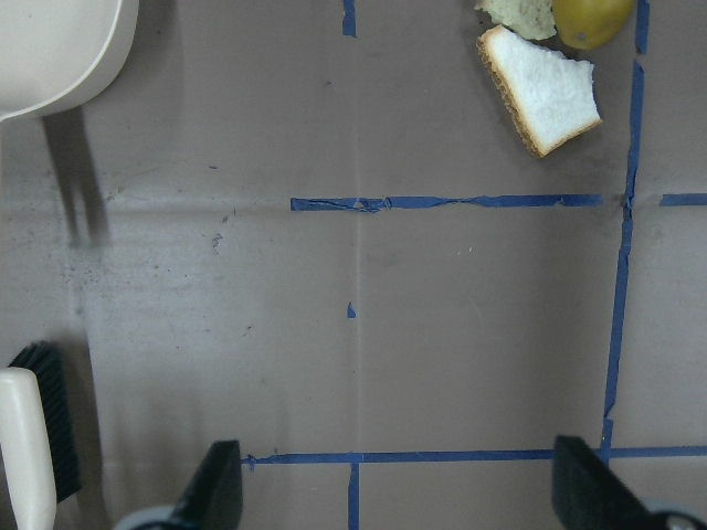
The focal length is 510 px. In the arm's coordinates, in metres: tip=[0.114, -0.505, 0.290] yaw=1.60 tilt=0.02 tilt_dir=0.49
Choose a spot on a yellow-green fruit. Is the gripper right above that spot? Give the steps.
Yellow-green fruit: pixel (588, 22)
Going straight down, the gripper lands at: (367, 287)
Offset right in the picture ≈ 0.162 m
Offset up in the picture ≈ 0.199 m
Picture right, in the arm's axes = (cos(yaw), sin(yaw)) = (cos(1.60), sin(1.60)) = (-0.029, 1.000)
Picture up, in the arm's axes = (-sin(yaw), cos(yaw)) = (-1.000, -0.029)
Move = offset right × picture right + offset up × picture up = 0.162 × (-0.029, 1.000) + 0.199 × (-1.000, -0.029) = (-0.204, 0.156) m
Target = tip + move = (0.114, -0.505) + (-0.204, 0.156) = (-0.090, -0.349) m
Distance to move = √((-0.204)² + 0.156²) = 0.257 m
Lined up (within 0.02 m)? 0.257 ≥ 0.02, so no
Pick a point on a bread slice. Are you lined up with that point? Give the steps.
Bread slice: pixel (546, 87)
Going straight down, the gripper lands at: (367, 287)
Offset right in the picture ≈ 0.146 m
Offset up in the picture ≈ 0.162 m
Picture right, in the arm's axes = (cos(yaw), sin(yaw)) = (cos(1.60), sin(1.60)) = (-0.029, 1.000)
Picture up, in the arm's axes = (-sin(yaw), cos(yaw)) = (-1.000, -0.029)
Move = offset right × picture right + offset up × picture up = 0.146 × (-0.029, 1.000) + 0.162 × (-1.000, -0.029) = (-0.166, 0.141) m
Target = tip + move = (0.114, -0.505) + (-0.166, 0.141) = (-0.052, -0.364) m
Distance to move = √((-0.166)² + 0.141²) = 0.218 m
Lined up (within 0.02 m)? 0.218 ≥ 0.02, so no
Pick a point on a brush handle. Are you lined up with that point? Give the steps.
Brush handle: pixel (23, 427)
Going straight down, the gripper lands at: (367, 287)
Offset right in the picture ≈ -0.286 m
Offset up in the picture ≈ -0.101 m
Picture right, in the arm's axes = (cos(yaw), sin(yaw)) = (cos(1.60), sin(1.60)) = (-0.029, 1.000)
Picture up, in the arm's axes = (-sin(yaw), cos(yaw)) = (-1.000, -0.029)
Move = offset right × picture right + offset up × picture up = -0.286 × (-0.029, 1.000) + (-0.101) × (-1.000, -0.029) = (0.109, -0.283) m
Target = tip + move = (0.114, -0.505) + (0.109, -0.283) = (0.223, -0.788) m
Distance to move = √(0.109² + (-0.283)²) = 0.303 m
Lined up (within 0.02 m)? 0.303 ≥ 0.02, so no
